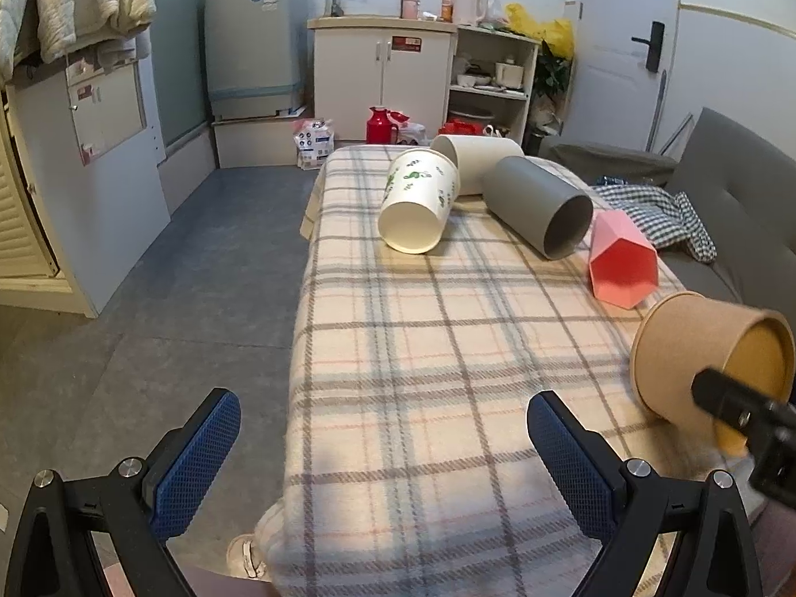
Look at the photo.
the white cup at column 423, row 180 width across - 5.6cm
real distance the grey cup at column 538, row 203 to the pink hexagonal cup at column 624, row 258 - 9.0cm
distant one of the pink hexagonal cup at column 624, row 258, the grey cup at column 538, row 203 - the grey cup
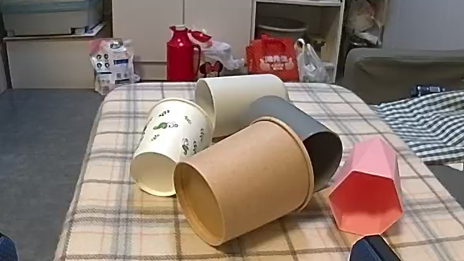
real distance the brown paper cup at column 254, row 177 to the grey cup at column 323, row 144 - 12.0cm
distant one of the pink hexagonal cup at column 363, row 195, the white cup at column 176, row 130 - the white cup
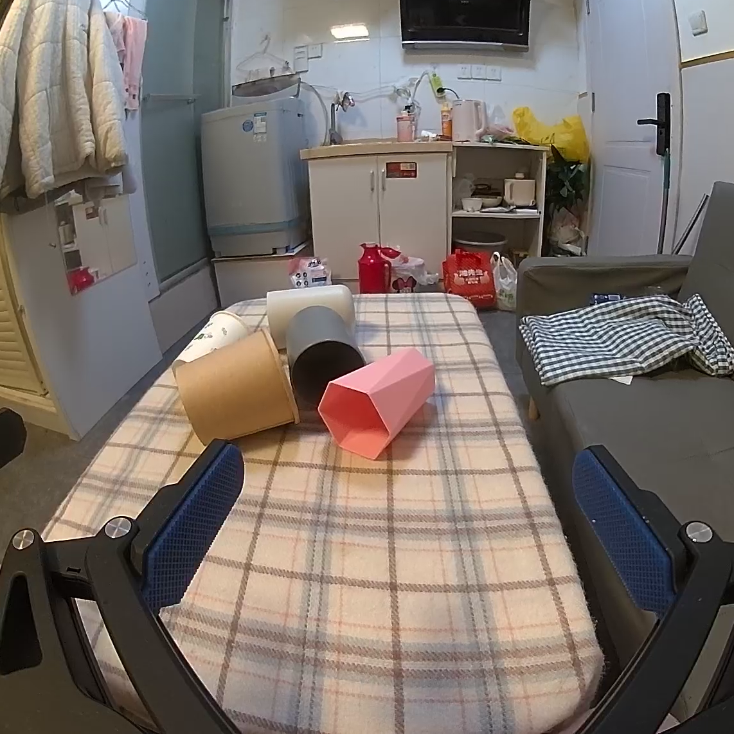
real distance the checked cloth at column 622, row 337 to the pink hexagonal cup at column 365, row 407 - 74.1cm
distant one of the pink hexagonal cup, the checked cloth at column 622, row 337 - the checked cloth
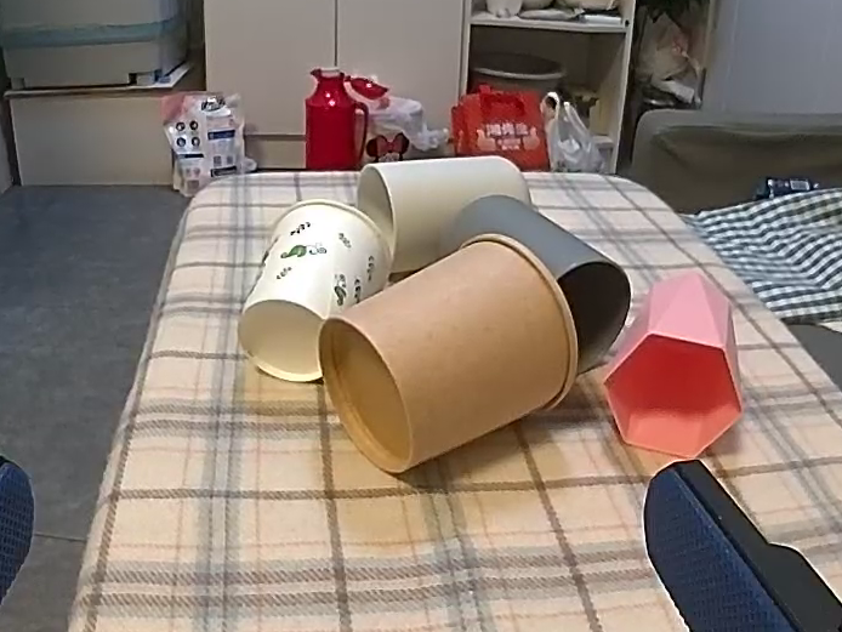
real distance the white cup at column 326, row 256 to the pink hexagonal cup at column 670, row 382 - 18.2cm
distant one of the white cup at column 326, row 256, the pink hexagonal cup at column 670, row 382 - the white cup
